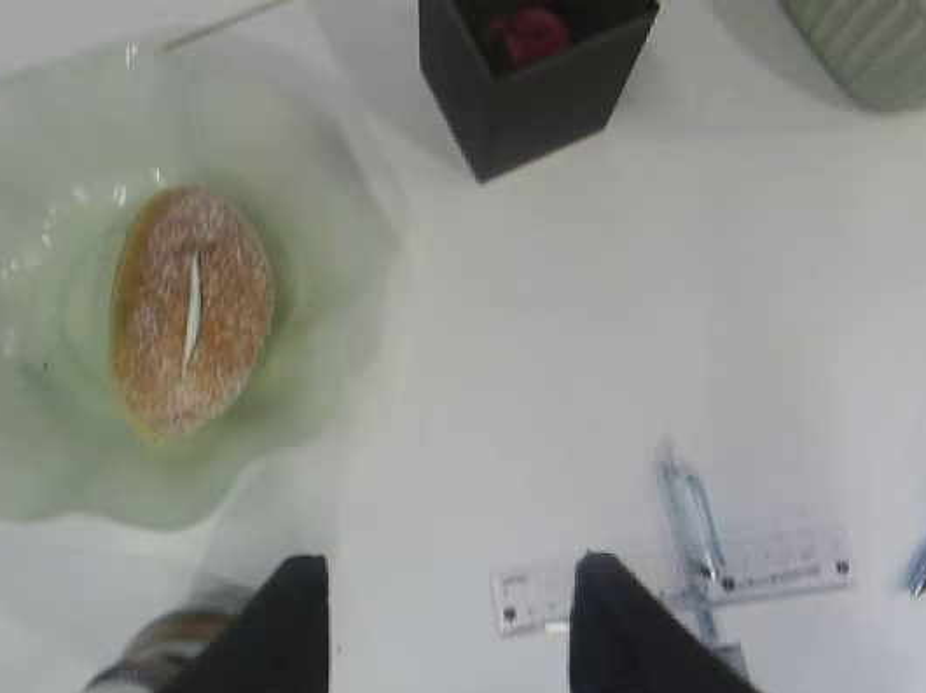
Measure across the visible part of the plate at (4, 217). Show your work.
Actual span ≈ 21.2 cm
Opposite edges: (134, 44), (134, 524)
Span in pixels = 524 - 44 = 480 px
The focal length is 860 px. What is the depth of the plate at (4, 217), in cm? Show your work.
Distance from the camera = focal length × actual span / span in pixels = 860 × 21.2 / 480 = 38.0 cm
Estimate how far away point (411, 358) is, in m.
0.418
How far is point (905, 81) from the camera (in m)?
0.394
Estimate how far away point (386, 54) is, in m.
0.442
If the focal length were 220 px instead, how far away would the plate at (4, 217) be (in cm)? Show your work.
Distance from the camera = focal length × actual span / span in pixels = 220 × 21.2 / 480 = 9.7 cm
